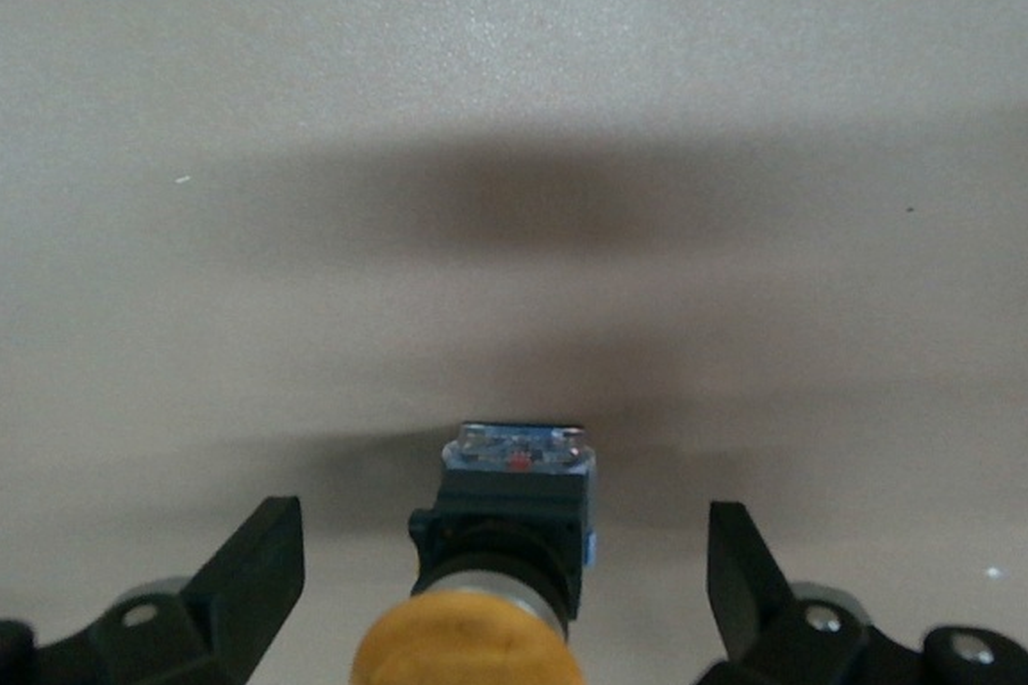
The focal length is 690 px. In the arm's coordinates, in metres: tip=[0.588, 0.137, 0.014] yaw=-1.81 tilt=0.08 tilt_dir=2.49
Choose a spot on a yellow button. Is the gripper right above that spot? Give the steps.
Yellow button: at (464, 650)
Where the gripper would land: (519, 474)
Offset right in the image: about -0.003 m
Offset up in the image: about 0.011 m (measured parallel to the ground, though from here the point appears below the landing spot)
Image right, in the arm's axes = (cos(yaw), sin(yaw)) = (cos(-1.81), sin(-1.81)) = (-0.237, -0.972)
Image up, in the arm's axes = (-sin(yaw), cos(yaw)) = (0.972, -0.237)
Move = offset right * image right + offset up * image up = -0.003 * (-0.237, -0.972) + 0.011 * (0.972, -0.237) = (0.011, 0.000) m
Target = tip + move = (0.588, 0.137) + (0.011, 0.000) = (0.599, 0.137) m
Distance to move = sqrt(0.011^2 + 0.000^2) = 0.011 m
Lined up (within 0.02 m)? 0.011 < 0.02, so yes
